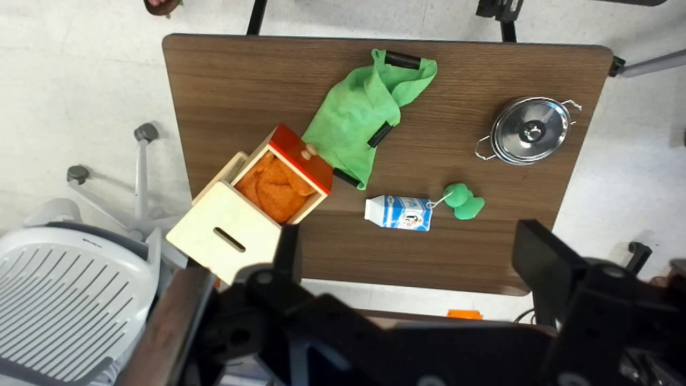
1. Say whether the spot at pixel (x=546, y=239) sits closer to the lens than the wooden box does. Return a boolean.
True
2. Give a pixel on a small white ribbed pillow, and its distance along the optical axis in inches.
No small white ribbed pillow in view, so I can't say.
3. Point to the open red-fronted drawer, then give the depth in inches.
(x=303, y=158), 23.0 inches
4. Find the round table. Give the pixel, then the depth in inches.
I can't tell, because I don't see any round table.
